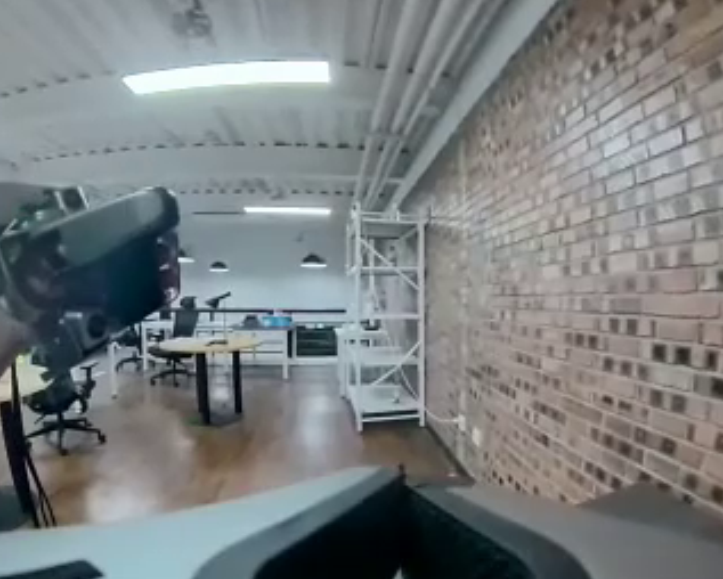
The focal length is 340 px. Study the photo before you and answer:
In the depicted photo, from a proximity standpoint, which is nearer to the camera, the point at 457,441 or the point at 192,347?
the point at 457,441

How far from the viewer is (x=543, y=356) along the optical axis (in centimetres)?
124.3

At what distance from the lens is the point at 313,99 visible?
2.49 m

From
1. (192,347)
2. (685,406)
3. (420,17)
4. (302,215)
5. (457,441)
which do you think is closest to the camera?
(685,406)

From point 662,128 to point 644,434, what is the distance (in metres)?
0.84

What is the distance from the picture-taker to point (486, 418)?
68.93 inches

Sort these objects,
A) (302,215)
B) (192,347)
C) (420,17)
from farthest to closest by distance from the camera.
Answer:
1. (302,215)
2. (192,347)
3. (420,17)

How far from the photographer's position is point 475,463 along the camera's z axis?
1.85 metres

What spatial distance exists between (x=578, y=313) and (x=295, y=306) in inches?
178.72

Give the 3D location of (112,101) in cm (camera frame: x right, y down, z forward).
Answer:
(-210.3, -154.1, 234.5)

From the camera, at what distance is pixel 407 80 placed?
2156 millimetres

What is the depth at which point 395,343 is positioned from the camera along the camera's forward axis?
395.5 cm

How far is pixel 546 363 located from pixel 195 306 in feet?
15.45

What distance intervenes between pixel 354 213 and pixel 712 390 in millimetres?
2740

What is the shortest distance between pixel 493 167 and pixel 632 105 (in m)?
0.97

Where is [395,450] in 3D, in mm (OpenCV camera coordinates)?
(252, 1276, 2545)

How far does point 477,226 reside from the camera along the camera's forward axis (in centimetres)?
192.0

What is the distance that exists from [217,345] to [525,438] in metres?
2.64

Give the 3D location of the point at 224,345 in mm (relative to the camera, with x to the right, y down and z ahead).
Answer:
(-1254, 506, 3033)

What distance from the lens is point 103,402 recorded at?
132.36 inches

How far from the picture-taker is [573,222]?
1064 millimetres

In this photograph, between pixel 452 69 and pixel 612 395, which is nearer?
pixel 612 395
